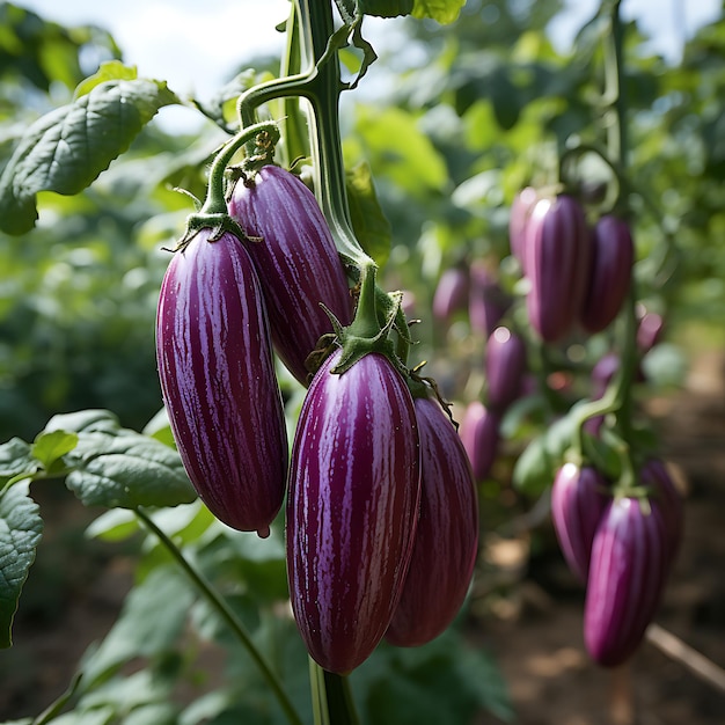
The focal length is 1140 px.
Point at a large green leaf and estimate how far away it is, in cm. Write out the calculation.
Position in the image: (121, 463)
Edges: (46, 426), (193, 499)
Span in pixels = √((193 − 46)² + (499 − 426)²) = 164 px
Actual span ≈ 9.1 cm
Distance from the camera = focal length × actual span / span in pixels = 1140 × 9.1 / 164 = 63.3 cm
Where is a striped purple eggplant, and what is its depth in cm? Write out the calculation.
Position in the image: (352, 507)
Edges: (338, 672), (366, 354)
Span in pixels = √((366 − 338)² + (672 − 354)²) = 319 px
Actual span ≈ 14.0 cm
Distance from the camera = focal length × actual span / span in pixels = 1140 × 14.0 / 319 = 50.0 cm
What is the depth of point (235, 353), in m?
0.511
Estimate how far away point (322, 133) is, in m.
0.565
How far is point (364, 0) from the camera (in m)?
0.553
